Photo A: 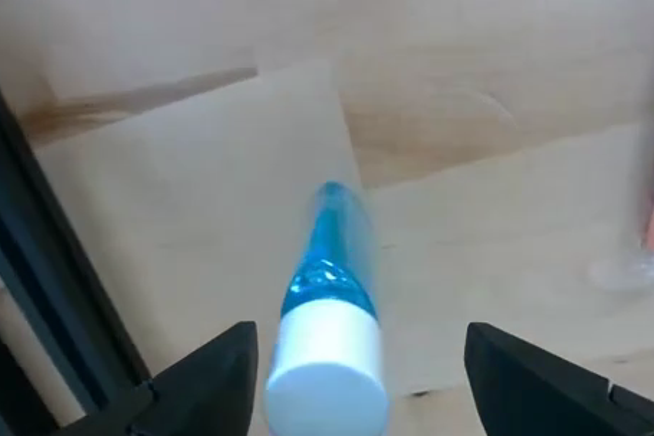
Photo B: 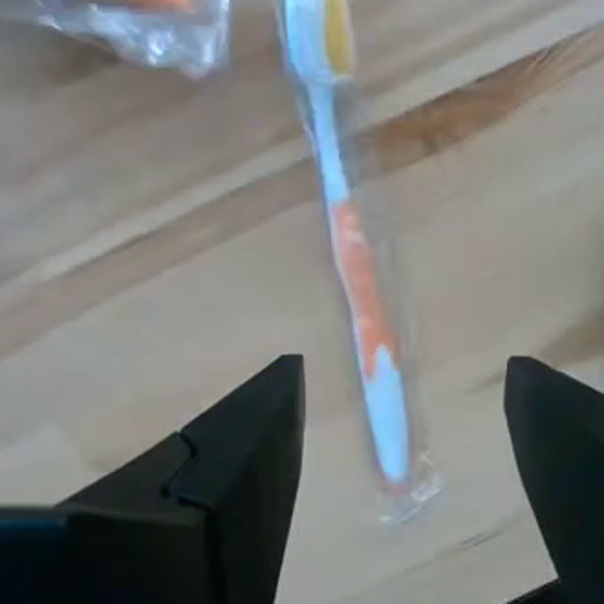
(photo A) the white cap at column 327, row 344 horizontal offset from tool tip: left by 8mm
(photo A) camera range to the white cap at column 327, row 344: 84mm
